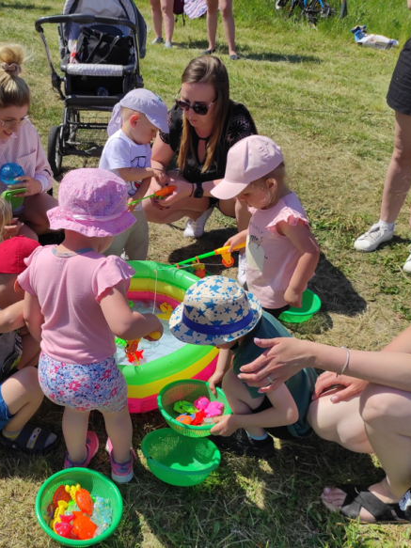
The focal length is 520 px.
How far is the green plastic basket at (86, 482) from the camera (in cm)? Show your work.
Edges: (34, 507), (123, 507)
Physical size across the view ≈ 33.7 cm
Size in pixels = 123 - 34 = 89 px
Depth = focal length × physical size / size in pixels = 520 × 33.7 / 89 = 196.9 cm
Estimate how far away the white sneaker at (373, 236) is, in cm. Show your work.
Edges: (357, 250), (392, 226)
Physical size across the view ≈ 29.9 cm
Size in pixels = √((392 - 357)² + (250 - 226)²) = 42 px
Depth = focal length × physical size / size in pixels = 520 × 29.9 / 42 = 370.2 cm
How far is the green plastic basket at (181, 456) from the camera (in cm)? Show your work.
Edges: (140, 444), (218, 465)
Physical size across the view ≈ 34.1 cm
Size in pixels = √((218 - 140)² + (465 - 444)²) = 81 px
Depth = focal length × physical size / size in pixels = 520 × 34.1 / 81 = 218.9 cm
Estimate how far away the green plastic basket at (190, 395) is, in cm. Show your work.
Edges: (157, 407), (230, 407)
Physical size across the view ≈ 32.5 cm
Size in pixels = 230 - 157 = 73 px
Depth = focal length × physical size / size in pixels = 520 × 32.5 / 73 = 231.5 cm
